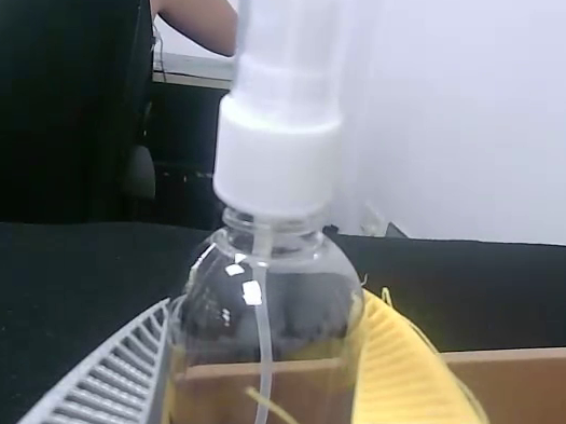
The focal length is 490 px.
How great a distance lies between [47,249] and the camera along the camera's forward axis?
29.5cm

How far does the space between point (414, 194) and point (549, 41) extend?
49.4 centimetres

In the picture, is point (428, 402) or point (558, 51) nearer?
point (428, 402)

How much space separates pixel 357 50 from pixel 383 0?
0.180 metres

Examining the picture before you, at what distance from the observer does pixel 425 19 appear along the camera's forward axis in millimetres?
1290

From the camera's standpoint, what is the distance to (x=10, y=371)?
20.1cm

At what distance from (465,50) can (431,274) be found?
0.921 metres

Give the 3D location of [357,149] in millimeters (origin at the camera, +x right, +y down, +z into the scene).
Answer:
(247, -208, 1643)

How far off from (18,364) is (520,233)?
3.020 feet

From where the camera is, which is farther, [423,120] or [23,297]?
[423,120]

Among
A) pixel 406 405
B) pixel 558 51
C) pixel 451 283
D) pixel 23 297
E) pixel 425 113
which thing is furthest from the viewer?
pixel 425 113

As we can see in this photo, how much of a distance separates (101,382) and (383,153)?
1.433 metres

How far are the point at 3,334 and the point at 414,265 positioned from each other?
265 millimetres

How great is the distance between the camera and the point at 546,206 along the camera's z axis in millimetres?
887

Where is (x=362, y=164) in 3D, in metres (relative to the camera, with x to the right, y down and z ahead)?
(0.258, -0.154, 1.600)

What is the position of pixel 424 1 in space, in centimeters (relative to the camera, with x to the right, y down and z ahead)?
(36.4, -54.3, 129.1)

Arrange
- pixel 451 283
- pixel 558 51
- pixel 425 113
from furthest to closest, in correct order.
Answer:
pixel 425 113 > pixel 558 51 > pixel 451 283

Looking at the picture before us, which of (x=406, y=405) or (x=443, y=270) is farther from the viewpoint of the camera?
(x=443, y=270)

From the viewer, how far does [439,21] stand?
48.39 inches

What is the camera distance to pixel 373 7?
154.1cm

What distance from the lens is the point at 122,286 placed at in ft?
0.896

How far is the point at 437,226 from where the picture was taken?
1.193m

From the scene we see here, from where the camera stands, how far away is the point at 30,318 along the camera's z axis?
0.235 metres
